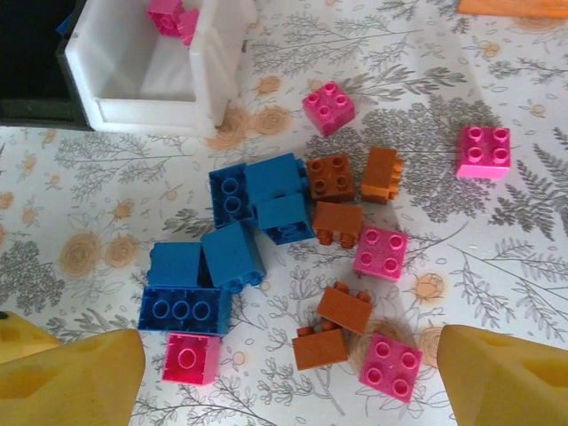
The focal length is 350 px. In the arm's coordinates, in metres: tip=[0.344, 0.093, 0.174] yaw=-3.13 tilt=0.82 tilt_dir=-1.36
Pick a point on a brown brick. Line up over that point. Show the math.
Brown brick: pixel (320, 347)
Going straight down, the gripper lands at: (333, 343)
Error right in the image: about -0.008 m
Error up in the image: about -0.003 m
Image right, in the arm's axes = (cos(yaw), sin(yaw)) = (cos(-3.13), sin(-3.13)) = (-1.000, -0.012)
Image up, in the arm's axes = (-sin(yaw), cos(yaw)) = (0.012, -1.000)
Move = error right * image right + error up * image up = -0.008 * (-1.000, -0.012) + (-0.003) * (0.012, -1.000) = (0.008, 0.003) m
Goal = tip + move = (0.344, 0.093) + (0.008, 0.003) = (0.352, 0.096) m
Distance to move = sqrt(0.008^2 + 0.003^2) = 0.009 m
Lined up already (within 0.02 m)? 0.009 < 0.02, so yes
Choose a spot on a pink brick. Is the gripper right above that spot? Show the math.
Pink brick: pixel (390, 366)
Going straight down, the gripper lands at: (333, 343)
Error right in the image: about 0.033 m
Error up in the image: about -0.014 m
Image right, in the arm's axes = (cos(yaw), sin(yaw)) = (cos(-3.13), sin(-3.13)) = (-1.000, -0.012)
Image up, in the arm's axes = (-sin(yaw), cos(yaw)) = (0.012, -1.000)
Move = error right * image right + error up * image up = 0.033 * (-1.000, -0.012) + (-0.014) * (0.012, -1.000) = (-0.033, 0.014) m
Goal = tip + move = (0.344, 0.093) + (-0.033, 0.014) = (0.311, 0.107) m
Distance to move = sqrt((-0.033)^2 + 0.014^2) = 0.036 m
Lined up (within 0.02 m)? 0.036 >= 0.02, so no
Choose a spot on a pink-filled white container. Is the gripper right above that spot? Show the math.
Pink-filled white container: pixel (150, 71)
Going straight down, the gripper lands at: (333, 343)
Error right in the image: about -0.172 m
Error up in the image: about 0.264 m
Image right, in the arm's axes = (cos(yaw), sin(yaw)) = (cos(-3.13), sin(-3.13)) = (-1.000, -0.012)
Image up, in the arm's axes = (-sin(yaw), cos(yaw)) = (0.012, -1.000)
Move = error right * image right + error up * image up = -0.172 * (-1.000, -0.012) + 0.264 * (0.012, -1.000) = (0.175, -0.262) m
Goal = tip + move = (0.344, 0.093) + (0.175, -0.262) = (0.519, -0.169) m
Distance to move = sqrt(0.175^2 + (-0.262)^2) = 0.315 m
Lined up (within 0.02 m)? 0.315 >= 0.02, so no
